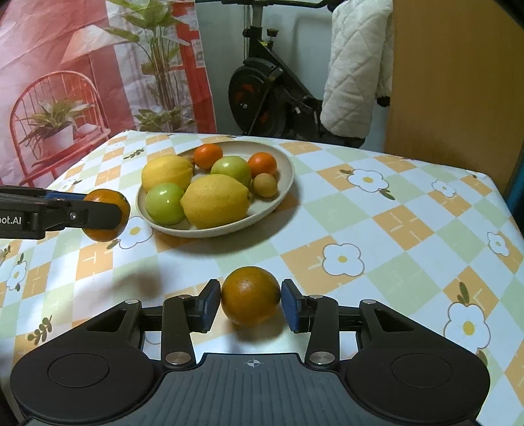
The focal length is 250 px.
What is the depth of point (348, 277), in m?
0.195
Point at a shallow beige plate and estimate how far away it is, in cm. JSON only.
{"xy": [242, 148], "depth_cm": 34.9}
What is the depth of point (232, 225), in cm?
21.9
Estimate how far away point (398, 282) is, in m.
0.182
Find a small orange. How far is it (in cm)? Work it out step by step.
Location: (206, 154)
Edge pixels: (196, 165), (217, 145)
Size in pixels = √((217 - 196)² + (165 - 145)²) = 29 px
Actual size ≈ 4.1 cm
Distance = focal length · actual size / size in pixels = 250 · 4.1 / 29 = 35.3 cm
